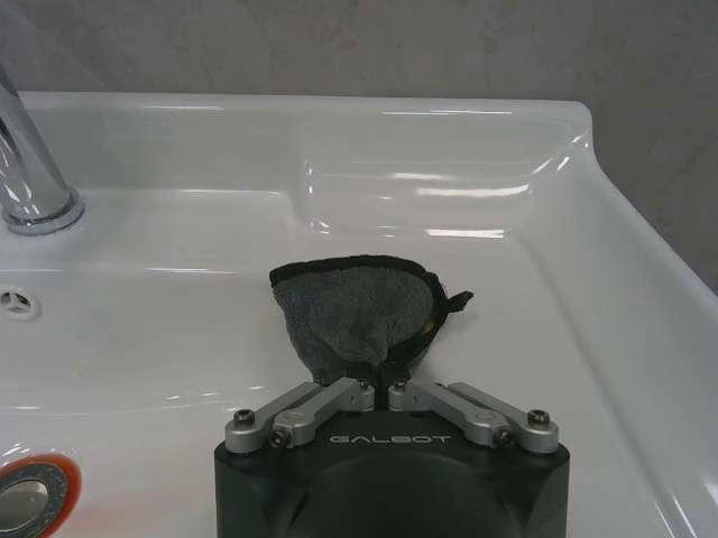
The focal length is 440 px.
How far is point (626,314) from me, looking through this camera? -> About 25.1 centimeters.
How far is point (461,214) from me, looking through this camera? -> About 33.8 centimeters.
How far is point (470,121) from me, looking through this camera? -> About 32.6 centimeters.
